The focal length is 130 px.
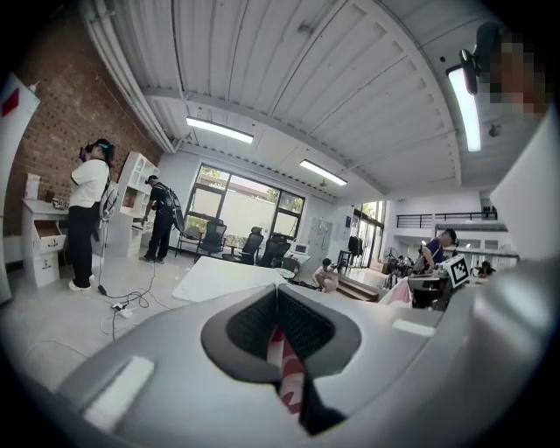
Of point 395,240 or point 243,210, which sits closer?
point 243,210

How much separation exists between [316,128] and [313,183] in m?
2.35

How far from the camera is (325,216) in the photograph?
4869 mm

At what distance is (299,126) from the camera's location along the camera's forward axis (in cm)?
198.1

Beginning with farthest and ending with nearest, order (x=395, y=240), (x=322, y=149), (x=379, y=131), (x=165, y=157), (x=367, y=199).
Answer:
(x=395, y=240), (x=367, y=199), (x=165, y=157), (x=322, y=149), (x=379, y=131)

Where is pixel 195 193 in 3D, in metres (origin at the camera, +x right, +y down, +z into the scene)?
(-2.405, -0.795, 3.482)

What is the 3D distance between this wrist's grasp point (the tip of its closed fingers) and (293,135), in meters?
2.47

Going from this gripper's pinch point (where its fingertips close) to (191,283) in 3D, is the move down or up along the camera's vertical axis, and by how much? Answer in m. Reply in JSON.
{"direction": "down", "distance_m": 0.273}

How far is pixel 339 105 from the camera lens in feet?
4.46

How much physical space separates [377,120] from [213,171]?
4076 mm

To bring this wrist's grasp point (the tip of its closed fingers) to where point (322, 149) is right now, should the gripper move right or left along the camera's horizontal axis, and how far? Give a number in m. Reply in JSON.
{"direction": "right", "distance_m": 0.843}

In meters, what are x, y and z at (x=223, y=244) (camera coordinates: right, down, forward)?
(-1.326, 0.586, 3.089)

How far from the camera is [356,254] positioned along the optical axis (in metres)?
5.17

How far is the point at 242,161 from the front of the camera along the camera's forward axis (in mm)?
3593

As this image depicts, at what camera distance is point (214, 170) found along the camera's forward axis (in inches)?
143.81

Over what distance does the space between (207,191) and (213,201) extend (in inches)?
13.97

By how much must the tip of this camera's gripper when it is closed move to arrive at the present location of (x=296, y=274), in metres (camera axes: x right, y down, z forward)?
(0.353, 0.981, 2.316)

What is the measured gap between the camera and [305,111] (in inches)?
64.45

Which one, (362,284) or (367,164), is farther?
(362,284)

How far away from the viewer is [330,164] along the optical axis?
2880 mm

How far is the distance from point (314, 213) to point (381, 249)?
4713 mm

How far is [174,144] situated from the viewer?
276.4 cm

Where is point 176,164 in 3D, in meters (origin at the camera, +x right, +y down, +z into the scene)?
(-2.829, -1.568, 3.000)

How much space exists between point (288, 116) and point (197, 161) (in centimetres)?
284.4

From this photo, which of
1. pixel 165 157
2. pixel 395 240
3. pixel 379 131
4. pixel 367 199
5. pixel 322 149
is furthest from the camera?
pixel 395 240

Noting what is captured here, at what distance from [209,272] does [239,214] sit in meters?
3.31
